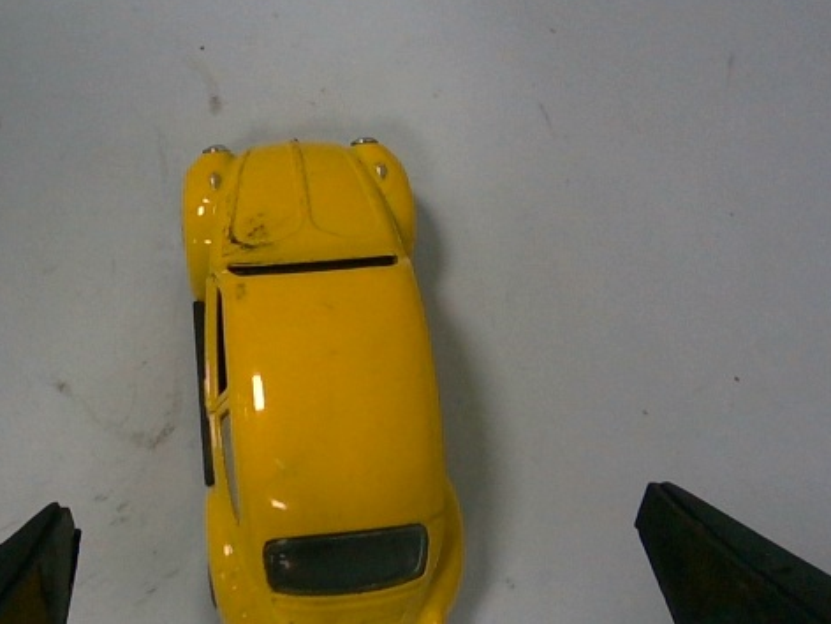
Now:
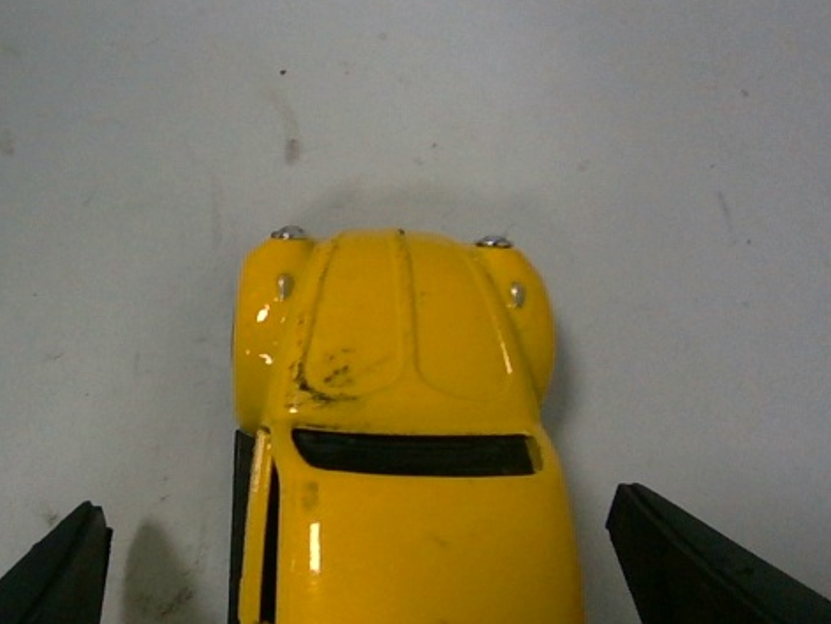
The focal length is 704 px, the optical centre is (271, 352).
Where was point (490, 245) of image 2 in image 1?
[361, 143]
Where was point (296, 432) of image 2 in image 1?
[231, 268]
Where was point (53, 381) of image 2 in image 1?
[53, 287]
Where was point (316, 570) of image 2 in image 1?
[248, 336]
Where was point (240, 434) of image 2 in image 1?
[196, 303]
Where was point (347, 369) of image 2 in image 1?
[263, 226]
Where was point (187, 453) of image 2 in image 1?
[159, 327]
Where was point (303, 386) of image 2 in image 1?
[233, 241]
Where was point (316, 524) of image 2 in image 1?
[245, 307]
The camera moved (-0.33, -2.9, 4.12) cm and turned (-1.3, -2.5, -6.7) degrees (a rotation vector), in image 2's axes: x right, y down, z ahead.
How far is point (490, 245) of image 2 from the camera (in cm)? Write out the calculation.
In image 1: (361, 143)
Lens distortion: small
Without the rotation = (361, 143) rotated by (1.3, 2.5, 6.7) degrees = (418, 138)
Parallax in y = 138 − 245 = -107 px
Pixels from centre = 138 − 352 = -214 px
Depth = (focal length × move down − pixels from centre × move ahead) / parallax = (704 × (-2.9) − (-214) × 4.12) / (-107) = (-2041.6 − (-881.68)) / (-107) = -1159.92 / (-107) = 10.8 cm
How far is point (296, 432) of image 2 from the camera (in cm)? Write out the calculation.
In image 1: (231, 268)
Lens distortion: small
Without the rotation = (231, 268) rotated by (1.3, 2.5, 6.7) degrees = (273, 250)
Parallax in y = 250 − 432 = -182 px
Pixels from centre = 250 − 352 = -102 px
Depth = (focal length × move down − pixels from centre × move ahead) / parallax = (704 × (-2.9) − (-102) × 4.12) / (-182) = (-2041.6 − (-420.24)) / (-182) = -1621.36 / (-182) = 8.9 cm
